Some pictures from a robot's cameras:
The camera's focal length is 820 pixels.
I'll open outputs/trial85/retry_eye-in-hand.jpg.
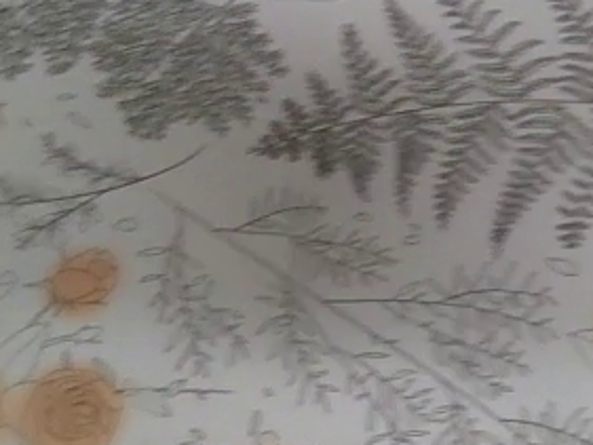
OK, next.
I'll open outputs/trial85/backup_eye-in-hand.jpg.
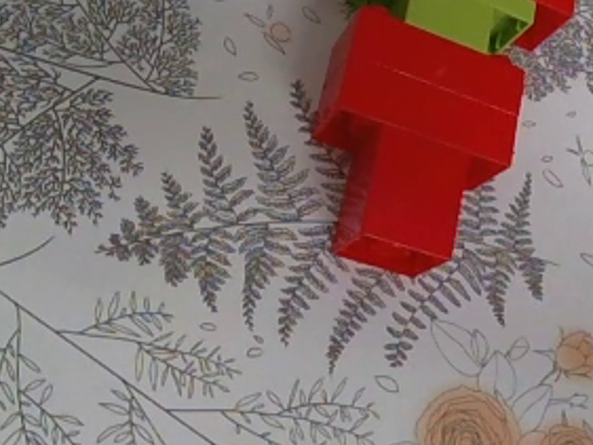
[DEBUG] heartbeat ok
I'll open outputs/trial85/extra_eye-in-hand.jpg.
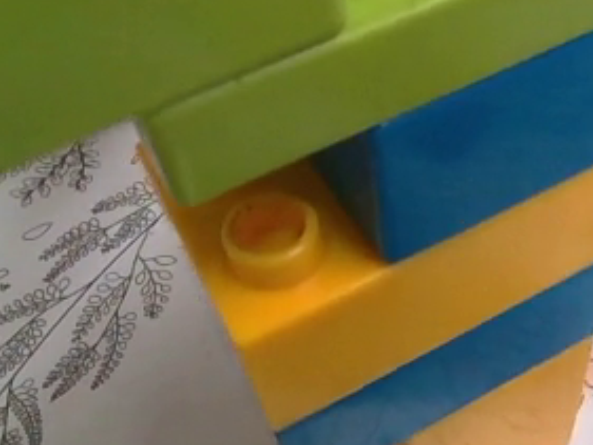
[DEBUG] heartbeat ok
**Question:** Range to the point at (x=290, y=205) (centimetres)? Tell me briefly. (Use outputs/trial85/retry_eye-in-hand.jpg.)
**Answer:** Maybe 26cm.

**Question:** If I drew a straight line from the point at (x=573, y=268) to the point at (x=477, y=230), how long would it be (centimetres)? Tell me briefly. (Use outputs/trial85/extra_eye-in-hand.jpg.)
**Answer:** ~2cm

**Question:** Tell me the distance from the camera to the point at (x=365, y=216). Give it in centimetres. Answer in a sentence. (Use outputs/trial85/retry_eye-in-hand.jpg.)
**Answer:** Its depth is about 25cm.

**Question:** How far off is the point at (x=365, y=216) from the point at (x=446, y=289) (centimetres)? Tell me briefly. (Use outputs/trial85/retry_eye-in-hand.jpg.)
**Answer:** Close to 3cm.

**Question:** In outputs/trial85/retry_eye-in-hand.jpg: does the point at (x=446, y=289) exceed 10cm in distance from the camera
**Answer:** Yes.

